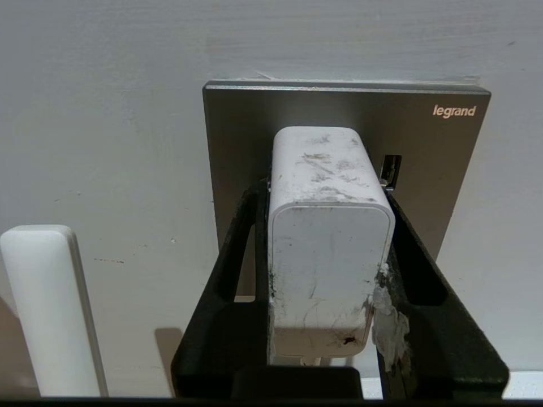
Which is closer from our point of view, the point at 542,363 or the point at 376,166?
the point at 376,166

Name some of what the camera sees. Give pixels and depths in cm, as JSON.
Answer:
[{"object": "white adapter", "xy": [329, 249], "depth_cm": 8.8}, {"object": "grey wall socket", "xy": [431, 147], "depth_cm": 11.5}]

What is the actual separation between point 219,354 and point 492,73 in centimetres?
11.3

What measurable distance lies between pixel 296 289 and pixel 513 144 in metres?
0.093

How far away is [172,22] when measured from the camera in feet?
0.355

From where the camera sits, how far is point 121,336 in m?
0.188

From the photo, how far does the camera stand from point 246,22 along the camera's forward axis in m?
0.107

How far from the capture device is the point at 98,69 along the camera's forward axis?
11.6cm

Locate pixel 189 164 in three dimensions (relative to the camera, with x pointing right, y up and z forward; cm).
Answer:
(-2.9, 1.4, 13.3)

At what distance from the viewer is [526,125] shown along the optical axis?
0.120m

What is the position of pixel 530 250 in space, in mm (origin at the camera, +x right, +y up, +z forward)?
(108, -19, 147)

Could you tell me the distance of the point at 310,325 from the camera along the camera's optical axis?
0.103 m

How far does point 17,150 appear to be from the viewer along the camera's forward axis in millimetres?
133

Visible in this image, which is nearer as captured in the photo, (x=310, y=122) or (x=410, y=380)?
(x=410, y=380)

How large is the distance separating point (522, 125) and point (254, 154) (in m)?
0.091

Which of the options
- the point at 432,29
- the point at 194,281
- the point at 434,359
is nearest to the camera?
the point at 434,359

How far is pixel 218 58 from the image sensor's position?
113 millimetres

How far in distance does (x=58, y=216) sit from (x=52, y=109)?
0.045 m
